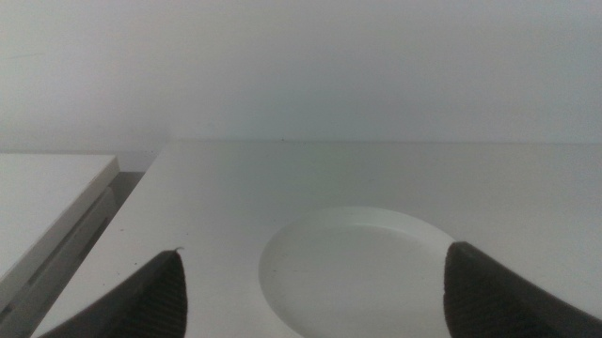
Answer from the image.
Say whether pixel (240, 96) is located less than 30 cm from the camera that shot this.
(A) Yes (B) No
(B)
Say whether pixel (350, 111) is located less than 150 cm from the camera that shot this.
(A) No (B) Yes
(B)
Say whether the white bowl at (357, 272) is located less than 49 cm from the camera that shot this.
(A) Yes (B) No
(A)
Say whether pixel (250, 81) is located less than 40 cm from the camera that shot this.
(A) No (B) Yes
(A)
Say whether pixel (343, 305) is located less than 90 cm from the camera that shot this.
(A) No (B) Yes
(B)
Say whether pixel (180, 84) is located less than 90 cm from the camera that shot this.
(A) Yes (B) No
(A)
